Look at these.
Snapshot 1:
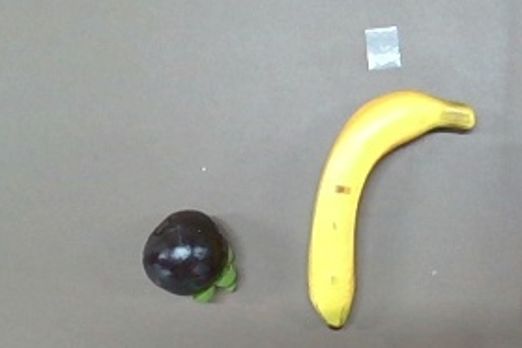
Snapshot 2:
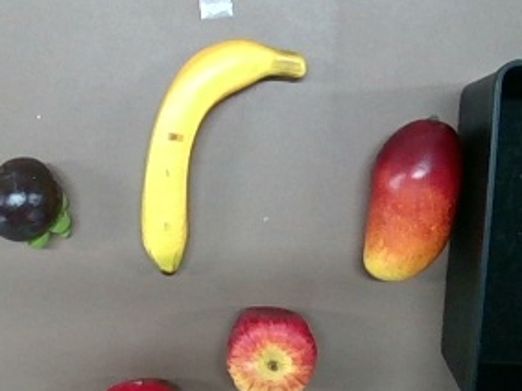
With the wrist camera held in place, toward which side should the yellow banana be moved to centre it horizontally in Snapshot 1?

Left.

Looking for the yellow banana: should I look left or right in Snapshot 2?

Left.

